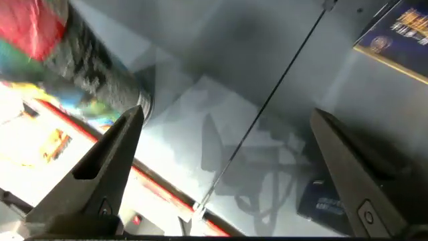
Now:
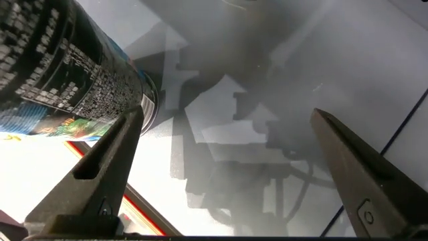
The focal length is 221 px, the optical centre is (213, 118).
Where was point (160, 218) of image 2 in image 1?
[167, 182]
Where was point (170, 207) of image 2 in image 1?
[173, 173]
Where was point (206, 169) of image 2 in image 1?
[196, 141]
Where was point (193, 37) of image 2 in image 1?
[175, 51]
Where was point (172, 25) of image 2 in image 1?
[159, 44]
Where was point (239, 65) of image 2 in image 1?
[211, 65]
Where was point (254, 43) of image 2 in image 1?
[220, 48]
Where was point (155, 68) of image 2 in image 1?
[150, 76]
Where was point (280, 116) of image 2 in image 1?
[246, 97]
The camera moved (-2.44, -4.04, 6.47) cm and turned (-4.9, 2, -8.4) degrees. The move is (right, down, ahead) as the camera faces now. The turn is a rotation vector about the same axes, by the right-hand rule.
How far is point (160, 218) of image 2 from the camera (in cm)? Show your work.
Match in image 1: (167, 182)
Lens distortion: small
With the camera's turn undone = (167, 182) rotated by (4.9, -2, 8.4) degrees = (152, 155)
Shift in y = 155 - 218 = -63 px
Pixels from centre = 155 - 118 = 37 px
Depth = (focal length · move down - pixels from centre · move ahead) / shift = (221 · (-4.04) - 37 · 6.47) / (-63) = (-892.84 - 239.39) / (-63) = -1132.23 / (-63) = 18.0 cm
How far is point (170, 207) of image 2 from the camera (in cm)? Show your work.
Match in image 1: (173, 173)
Lens distortion: small
With the camera's turn undone = (173, 173) rotated by (4.9, -2, 8.4) degrees = (160, 147)
Shift in y = 147 - 207 = -60 px
Pixels from centre = 147 - 118 = 29 px
Depth = (focal length · move down - pixels from centre · move ahead) / shift = (221 · (-4.04) - 29 · 6.47) / (-60) = (-892.84 - 187.63) / (-60) = -1080.47 / (-60) = 18.0 cm
